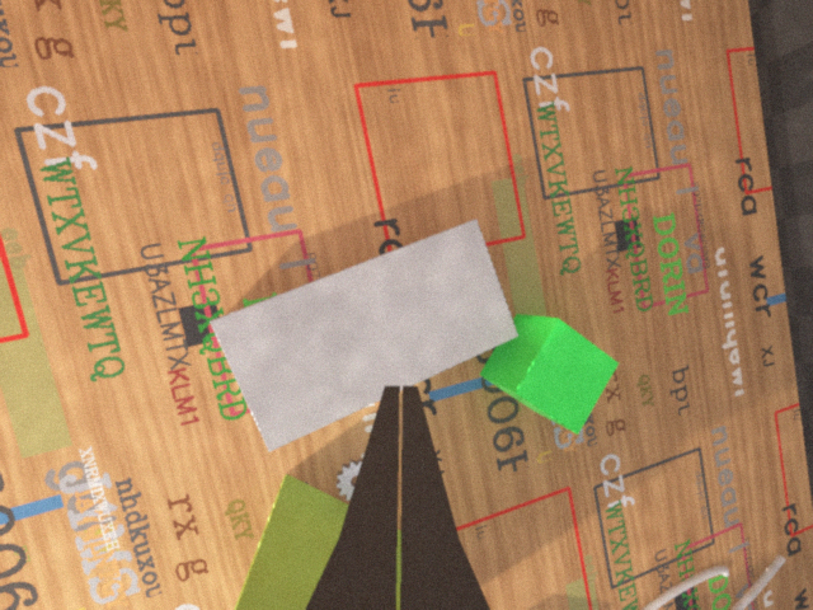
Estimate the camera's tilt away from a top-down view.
13 deg

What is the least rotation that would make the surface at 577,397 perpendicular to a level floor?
90 deg

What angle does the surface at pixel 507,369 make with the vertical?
0 deg

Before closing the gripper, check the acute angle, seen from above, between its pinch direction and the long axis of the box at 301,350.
23 deg

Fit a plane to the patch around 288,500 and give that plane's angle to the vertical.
23 deg

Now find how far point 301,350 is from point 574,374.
0.18 m

